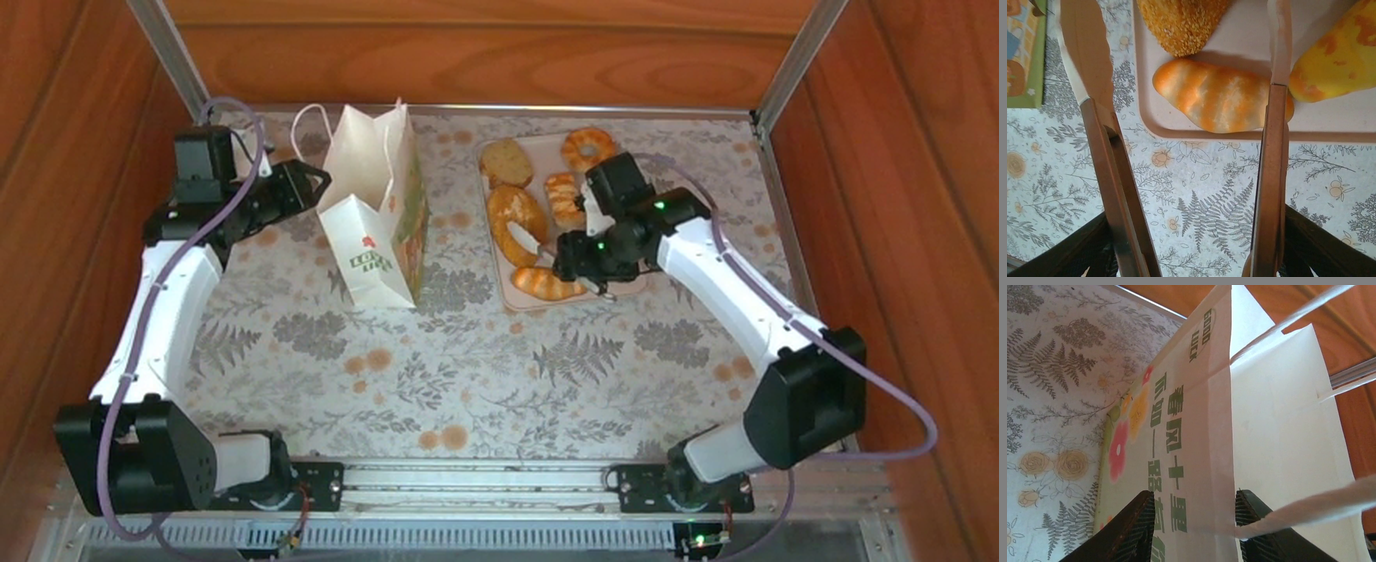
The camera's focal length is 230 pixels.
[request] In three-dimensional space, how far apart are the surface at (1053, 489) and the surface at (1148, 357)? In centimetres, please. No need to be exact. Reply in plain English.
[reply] Approximately 26 centimetres.
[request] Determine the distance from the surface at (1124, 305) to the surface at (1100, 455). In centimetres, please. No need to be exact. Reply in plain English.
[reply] Best guess: 28 centimetres.
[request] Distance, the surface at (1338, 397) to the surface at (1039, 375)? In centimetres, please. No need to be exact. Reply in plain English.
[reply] Around 94 centimetres, point to point.
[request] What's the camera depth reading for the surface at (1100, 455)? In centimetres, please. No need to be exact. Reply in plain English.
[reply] It's 31 centimetres away.
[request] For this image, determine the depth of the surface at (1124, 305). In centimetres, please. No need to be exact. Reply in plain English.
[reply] The surface at (1124, 305) sits about 42 centimetres away.
